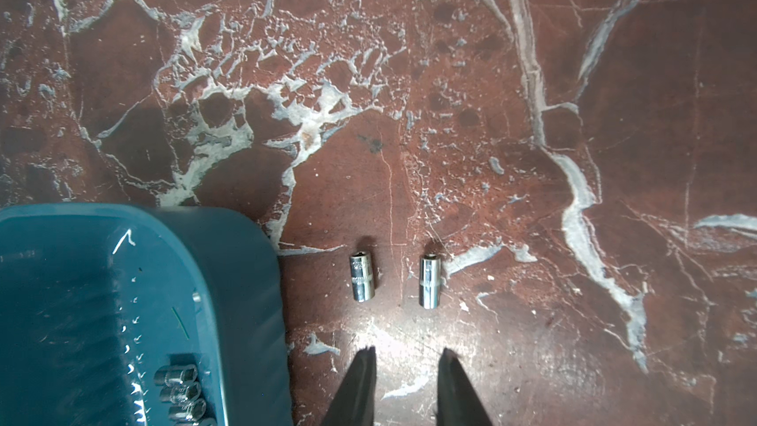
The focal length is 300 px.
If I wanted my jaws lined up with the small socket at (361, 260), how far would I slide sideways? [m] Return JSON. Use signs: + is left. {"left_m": 0.025}
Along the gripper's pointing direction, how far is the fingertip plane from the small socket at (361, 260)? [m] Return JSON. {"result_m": 0.074}
